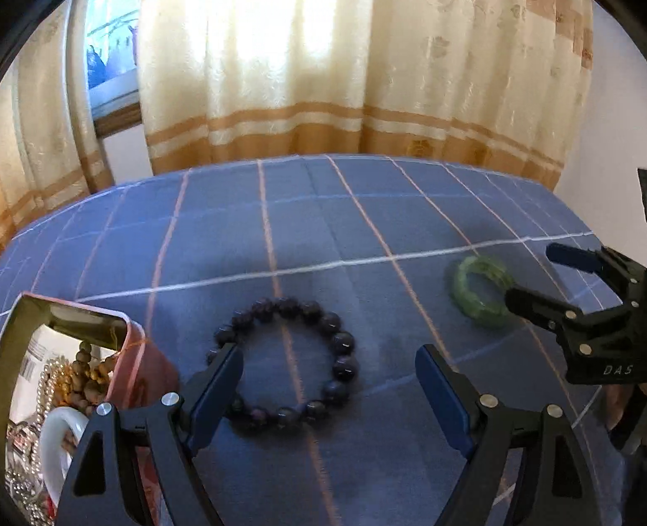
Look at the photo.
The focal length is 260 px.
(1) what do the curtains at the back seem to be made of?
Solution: fabric
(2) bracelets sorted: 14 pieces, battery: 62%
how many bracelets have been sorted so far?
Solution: 14 bracelets have been sorted so far.
(3) How much distance lies between the blue checked tablecloth near [326, 224] and the surface at [286, 418], point to point?
Solution: 15.9cm
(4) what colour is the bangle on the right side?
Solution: pale green
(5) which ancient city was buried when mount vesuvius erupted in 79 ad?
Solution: pompeii was buried by that eruption.
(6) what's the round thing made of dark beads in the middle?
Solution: it's a beaded bracelet.
